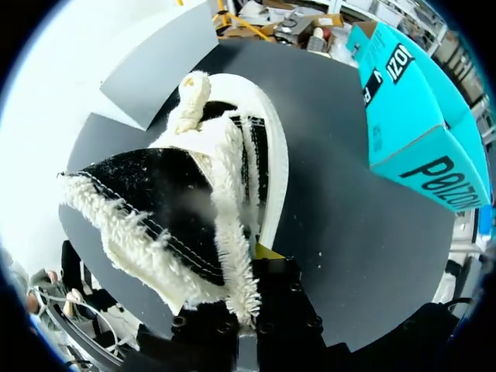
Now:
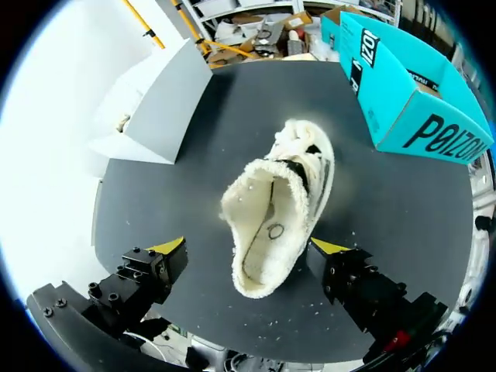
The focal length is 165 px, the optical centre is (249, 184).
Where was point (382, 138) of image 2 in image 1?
[381, 160]
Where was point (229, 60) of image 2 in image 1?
[244, 38]
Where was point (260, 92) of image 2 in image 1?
[261, 73]
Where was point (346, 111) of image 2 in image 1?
[349, 119]
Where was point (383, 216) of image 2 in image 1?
[355, 244]
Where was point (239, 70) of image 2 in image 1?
[248, 46]
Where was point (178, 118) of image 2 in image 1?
[165, 81]
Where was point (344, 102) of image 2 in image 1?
[349, 109]
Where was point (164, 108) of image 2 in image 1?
[152, 68]
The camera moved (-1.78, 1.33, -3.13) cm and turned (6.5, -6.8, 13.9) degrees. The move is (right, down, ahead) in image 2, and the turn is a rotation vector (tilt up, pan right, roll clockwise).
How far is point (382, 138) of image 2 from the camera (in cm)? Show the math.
In image 1: (381, 160)
Lens distortion: too large to triangulate
Depth ≈ 18.7 cm
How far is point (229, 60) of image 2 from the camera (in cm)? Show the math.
In image 1: (244, 38)
Lens distortion: too large to triangulate
Depth ≈ 154.0 cm
